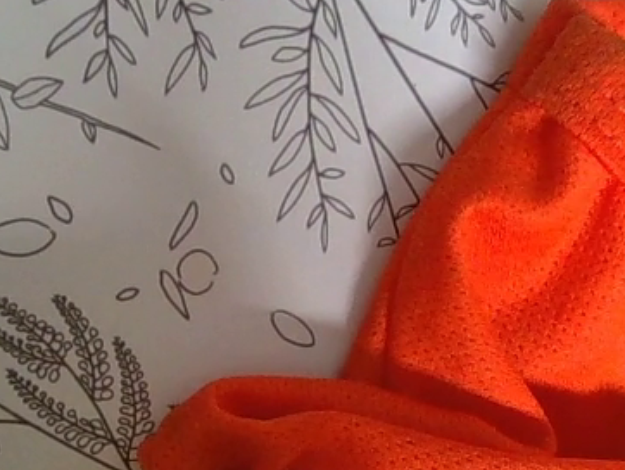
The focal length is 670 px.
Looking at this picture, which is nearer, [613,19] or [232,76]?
[232,76]

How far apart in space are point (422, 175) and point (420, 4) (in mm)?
25

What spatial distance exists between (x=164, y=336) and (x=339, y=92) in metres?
0.042

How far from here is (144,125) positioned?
0.087 metres

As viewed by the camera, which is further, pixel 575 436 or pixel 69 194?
pixel 575 436

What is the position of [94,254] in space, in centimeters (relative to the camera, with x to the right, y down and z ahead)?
(-2.8, 0.3, 8.5)

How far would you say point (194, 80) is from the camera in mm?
90

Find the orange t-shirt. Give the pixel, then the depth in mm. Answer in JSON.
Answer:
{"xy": [586, 303], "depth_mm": 106}

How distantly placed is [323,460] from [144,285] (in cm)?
3.4

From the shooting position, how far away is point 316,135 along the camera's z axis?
9.7 cm

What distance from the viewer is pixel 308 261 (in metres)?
0.097

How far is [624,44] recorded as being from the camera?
0.103 meters

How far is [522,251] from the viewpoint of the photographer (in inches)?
4.07

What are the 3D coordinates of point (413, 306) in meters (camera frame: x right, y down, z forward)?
(0.014, 0.010, 0.098)

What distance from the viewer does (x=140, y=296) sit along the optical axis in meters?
0.088

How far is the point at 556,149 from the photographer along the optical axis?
102mm
